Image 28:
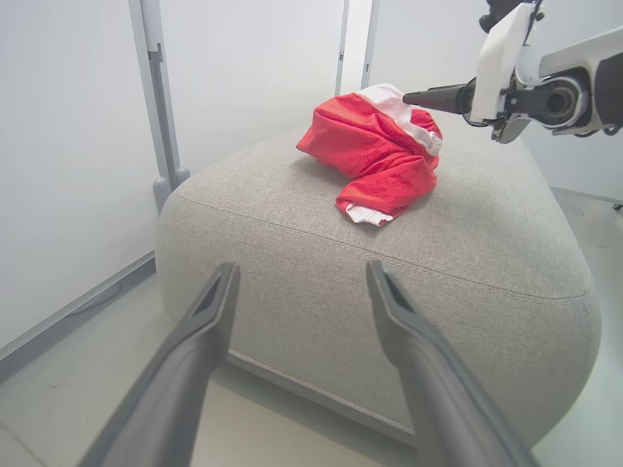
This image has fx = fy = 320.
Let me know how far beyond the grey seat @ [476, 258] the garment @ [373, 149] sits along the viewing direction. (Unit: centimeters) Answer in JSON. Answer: {"answer_cm": 5.5}
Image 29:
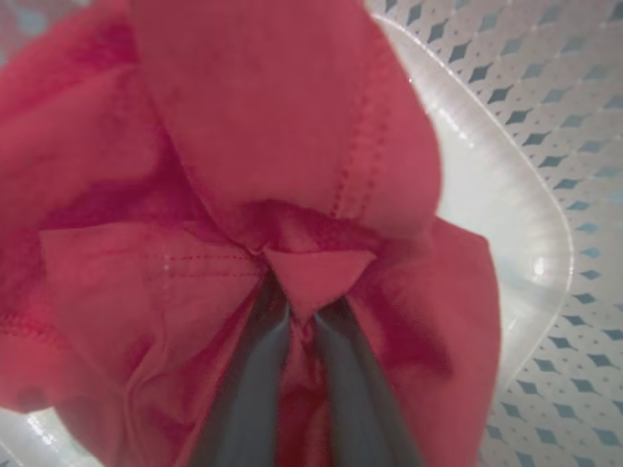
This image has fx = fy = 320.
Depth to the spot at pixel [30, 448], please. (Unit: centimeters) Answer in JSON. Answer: {"answer_cm": 13.2}
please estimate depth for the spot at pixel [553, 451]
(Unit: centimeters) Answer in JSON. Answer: {"answer_cm": 9.6}
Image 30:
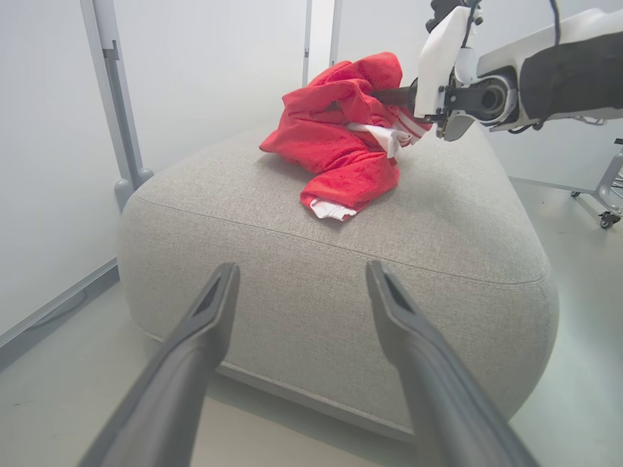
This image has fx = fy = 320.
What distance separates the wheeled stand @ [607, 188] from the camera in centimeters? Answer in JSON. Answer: {"answer_cm": 122.5}
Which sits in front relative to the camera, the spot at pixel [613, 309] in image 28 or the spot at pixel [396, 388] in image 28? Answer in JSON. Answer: {"answer": "spot at pixel [396, 388] in image 28"}
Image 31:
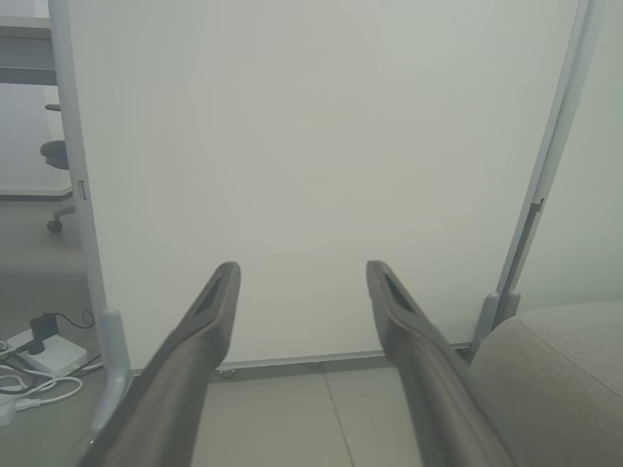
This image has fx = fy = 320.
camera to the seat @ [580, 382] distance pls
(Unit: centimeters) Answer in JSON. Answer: {"answer_cm": 42.5}
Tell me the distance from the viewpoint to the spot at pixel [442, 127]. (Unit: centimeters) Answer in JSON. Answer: {"answer_cm": 67.3}
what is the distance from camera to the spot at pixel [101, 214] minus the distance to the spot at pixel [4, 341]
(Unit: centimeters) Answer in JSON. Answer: {"answer_cm": -26.3}
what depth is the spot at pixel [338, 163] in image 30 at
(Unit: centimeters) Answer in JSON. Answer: {"answer_cm": 36.8}
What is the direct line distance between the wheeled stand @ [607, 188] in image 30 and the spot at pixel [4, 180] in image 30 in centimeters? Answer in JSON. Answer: {"answer_cm": 183.3}
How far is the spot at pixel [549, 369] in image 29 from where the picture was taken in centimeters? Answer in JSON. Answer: {"answer_cm": 11.3}
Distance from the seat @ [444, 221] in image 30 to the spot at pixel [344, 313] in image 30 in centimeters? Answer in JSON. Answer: {"answer_cm": 14.9}
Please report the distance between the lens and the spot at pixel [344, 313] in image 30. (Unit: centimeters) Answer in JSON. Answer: {"answer_cm": 33.0}
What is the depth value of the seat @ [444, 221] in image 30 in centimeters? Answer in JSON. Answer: {"answer_cm": 34.8}
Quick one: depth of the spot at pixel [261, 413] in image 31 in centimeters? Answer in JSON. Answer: {"answer_cm": 71.3}
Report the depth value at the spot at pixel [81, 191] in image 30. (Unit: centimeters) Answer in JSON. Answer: {"answer_cm": 60.8}
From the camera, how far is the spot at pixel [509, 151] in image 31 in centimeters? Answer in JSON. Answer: {"answer_cm": 73.0}
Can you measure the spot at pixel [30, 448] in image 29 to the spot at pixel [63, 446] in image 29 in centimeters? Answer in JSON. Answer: {"answer_cm": 1.3}
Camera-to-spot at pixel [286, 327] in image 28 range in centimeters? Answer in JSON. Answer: {"answer_cm": 38.3}
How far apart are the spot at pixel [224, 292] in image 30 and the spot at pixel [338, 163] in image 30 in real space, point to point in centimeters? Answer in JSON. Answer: {"answer_cm": 29.9}
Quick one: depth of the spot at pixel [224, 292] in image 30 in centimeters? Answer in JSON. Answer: {"answer_cm": 9.1}
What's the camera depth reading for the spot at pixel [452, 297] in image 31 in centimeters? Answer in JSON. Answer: {"answer_cm": 84.1}
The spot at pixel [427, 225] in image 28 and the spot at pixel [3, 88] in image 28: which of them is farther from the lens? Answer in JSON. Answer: {"answer": "spot at pixel [3, 88] in image 28"}
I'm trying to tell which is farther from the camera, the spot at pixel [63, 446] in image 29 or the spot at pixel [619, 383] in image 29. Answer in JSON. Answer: {"answer": "spot at pixel [63, 446] in image 29"}
